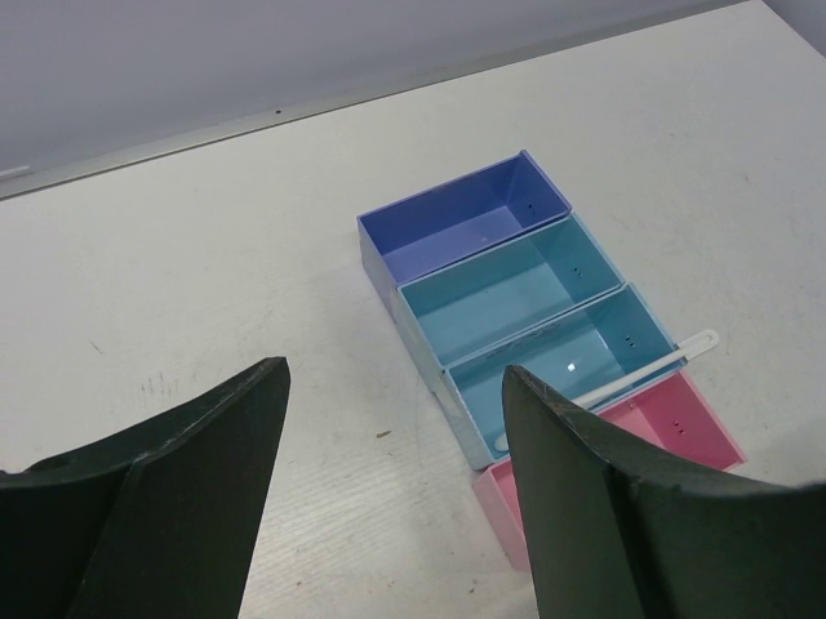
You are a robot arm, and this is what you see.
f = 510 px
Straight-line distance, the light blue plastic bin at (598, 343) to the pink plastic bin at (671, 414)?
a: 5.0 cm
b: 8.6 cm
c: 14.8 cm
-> b
